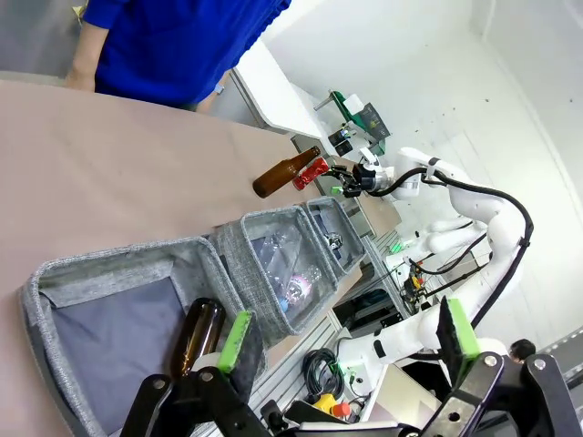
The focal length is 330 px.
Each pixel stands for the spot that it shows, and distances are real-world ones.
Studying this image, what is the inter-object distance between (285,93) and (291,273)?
3.566 ft

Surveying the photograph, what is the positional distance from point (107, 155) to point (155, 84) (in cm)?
28.2

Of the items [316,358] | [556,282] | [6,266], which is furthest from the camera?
[556,282]

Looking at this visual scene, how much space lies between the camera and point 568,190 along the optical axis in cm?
248.8

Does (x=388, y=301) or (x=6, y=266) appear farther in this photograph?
(x=388, y=301)

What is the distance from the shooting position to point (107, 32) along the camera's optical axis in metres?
0.53

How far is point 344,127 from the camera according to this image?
7.079ft

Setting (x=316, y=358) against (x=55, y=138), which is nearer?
(x=55, y=138)

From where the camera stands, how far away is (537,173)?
2632 mm

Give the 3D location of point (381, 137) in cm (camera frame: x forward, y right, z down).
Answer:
(257.8, 73.4, -70.0)

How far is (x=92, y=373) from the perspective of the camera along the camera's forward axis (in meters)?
0.31

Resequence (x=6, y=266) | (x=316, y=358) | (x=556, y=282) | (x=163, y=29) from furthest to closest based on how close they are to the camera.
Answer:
(x=556, y=282) → (x=316, y=358) → (x=163, y=29) → (x=6, y=266)

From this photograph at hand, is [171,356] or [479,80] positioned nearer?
[171,356]

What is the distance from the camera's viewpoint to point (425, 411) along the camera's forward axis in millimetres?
1060

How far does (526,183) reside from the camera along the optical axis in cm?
271.1

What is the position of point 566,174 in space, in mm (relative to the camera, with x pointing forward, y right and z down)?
(2589, 2893, -517)

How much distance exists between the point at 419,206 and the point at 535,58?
193.9cm

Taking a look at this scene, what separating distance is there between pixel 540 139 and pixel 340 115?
2161mm

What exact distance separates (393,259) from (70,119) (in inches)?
75.56

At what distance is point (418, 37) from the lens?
2522mm

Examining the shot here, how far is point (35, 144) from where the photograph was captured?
1.209 feet

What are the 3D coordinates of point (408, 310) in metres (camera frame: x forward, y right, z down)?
(1.942, 0.735, 0.550)

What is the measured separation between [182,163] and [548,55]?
296.2 cm
